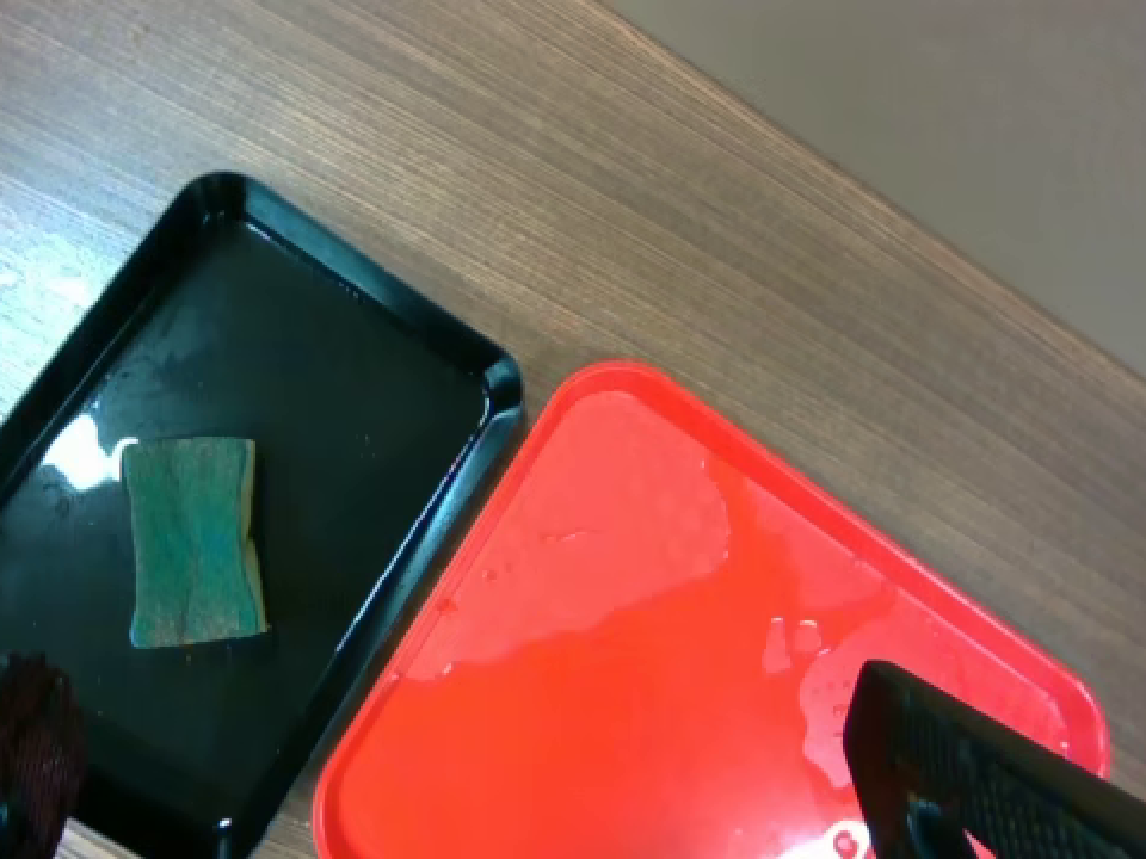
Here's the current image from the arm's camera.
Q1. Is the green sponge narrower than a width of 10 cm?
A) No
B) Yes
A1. B) Yes

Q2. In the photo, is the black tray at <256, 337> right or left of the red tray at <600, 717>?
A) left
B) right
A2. A) left

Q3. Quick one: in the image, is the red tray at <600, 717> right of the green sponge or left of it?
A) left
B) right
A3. B) right

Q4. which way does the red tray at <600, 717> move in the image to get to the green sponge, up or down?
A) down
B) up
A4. B) up

